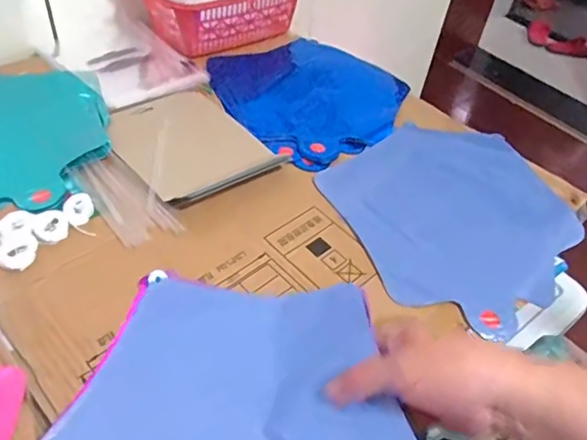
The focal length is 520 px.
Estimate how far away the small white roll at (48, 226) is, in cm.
43.5
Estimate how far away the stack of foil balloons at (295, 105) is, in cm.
63.3
